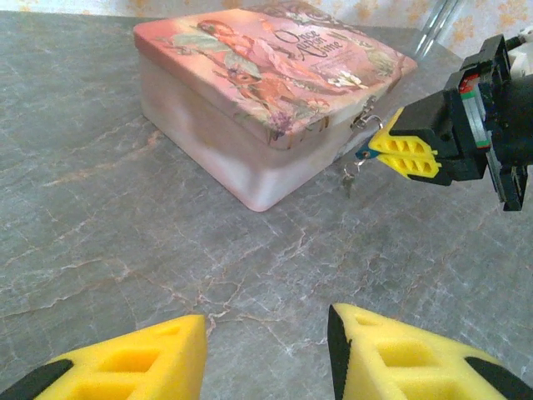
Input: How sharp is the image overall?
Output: Slightly soft and grainy
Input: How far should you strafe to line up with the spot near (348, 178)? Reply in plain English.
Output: Roughly 8.3 cm right.
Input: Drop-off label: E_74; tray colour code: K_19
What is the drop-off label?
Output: The drop-off label is E_74.
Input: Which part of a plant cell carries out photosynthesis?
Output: The chloroplast
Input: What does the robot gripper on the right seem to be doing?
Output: It seems to be working at the latch on the front of a decorated box.
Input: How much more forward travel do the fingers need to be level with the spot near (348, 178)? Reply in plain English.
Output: Around 24.4 cm to go.
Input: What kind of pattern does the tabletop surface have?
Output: Marble-like veins
